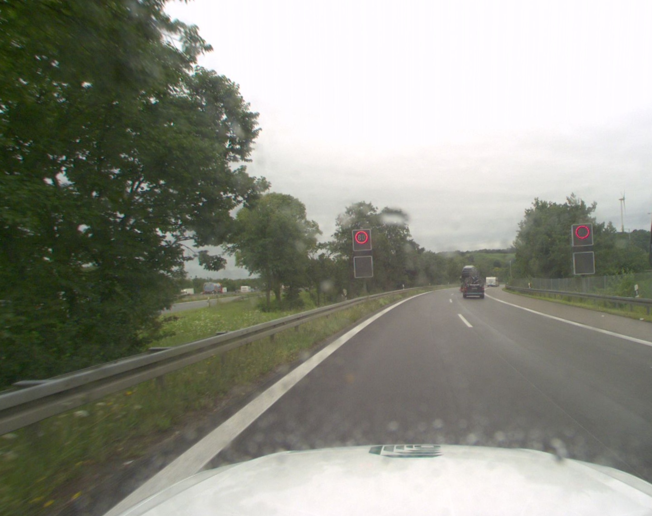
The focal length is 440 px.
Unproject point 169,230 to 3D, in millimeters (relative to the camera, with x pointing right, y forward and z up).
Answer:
(-4472, 13961, 767)

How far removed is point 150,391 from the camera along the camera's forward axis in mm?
6426

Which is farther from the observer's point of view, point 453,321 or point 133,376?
point 453,321

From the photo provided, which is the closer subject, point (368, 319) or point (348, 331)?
point (348, 331)

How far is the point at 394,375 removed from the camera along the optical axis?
23.0 feet

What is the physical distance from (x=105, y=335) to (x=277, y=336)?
331 centimetres

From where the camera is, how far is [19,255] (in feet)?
30.2

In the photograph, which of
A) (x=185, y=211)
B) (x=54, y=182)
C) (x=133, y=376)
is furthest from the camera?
(x=185, y=211)

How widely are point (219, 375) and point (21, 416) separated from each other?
3278mm

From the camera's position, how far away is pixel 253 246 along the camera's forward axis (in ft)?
114

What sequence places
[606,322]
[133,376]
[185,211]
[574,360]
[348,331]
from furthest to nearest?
1. [606,322]
2. [348,331]
3. [185,211]
4. [574,360]
5. [133,376]

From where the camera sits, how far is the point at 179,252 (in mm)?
12744

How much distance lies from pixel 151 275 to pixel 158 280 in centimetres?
23

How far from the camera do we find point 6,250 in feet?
35.6

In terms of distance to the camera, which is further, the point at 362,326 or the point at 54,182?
the point at 362,326

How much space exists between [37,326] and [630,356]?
36.4 ft

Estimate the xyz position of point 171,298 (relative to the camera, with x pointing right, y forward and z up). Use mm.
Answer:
(-3411, 10666, -932)

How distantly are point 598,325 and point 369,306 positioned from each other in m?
11.2

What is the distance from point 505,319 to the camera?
16819mm

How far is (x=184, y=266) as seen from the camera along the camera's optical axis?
1291 cm

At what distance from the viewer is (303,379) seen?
22.9 ft

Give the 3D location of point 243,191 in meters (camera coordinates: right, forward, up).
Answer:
(-1.78, 10.53, 1.48)

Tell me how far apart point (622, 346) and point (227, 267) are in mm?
10253
